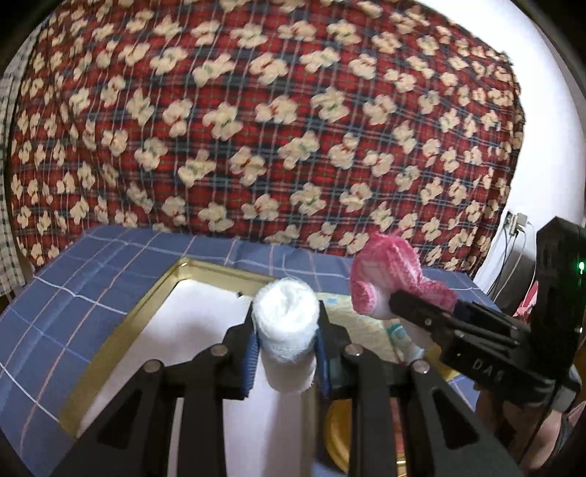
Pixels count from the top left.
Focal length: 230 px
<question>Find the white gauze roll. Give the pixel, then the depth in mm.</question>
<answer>(286,323), 90 millimeters</answer>
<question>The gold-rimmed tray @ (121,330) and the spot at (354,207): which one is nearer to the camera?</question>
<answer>the gold-rimmed tray @ (121,330)</answer>
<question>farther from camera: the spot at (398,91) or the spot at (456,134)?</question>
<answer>the spot at (456,134)</answer>
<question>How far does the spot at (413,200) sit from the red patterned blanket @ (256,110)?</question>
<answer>about 434 millimeters</answer>
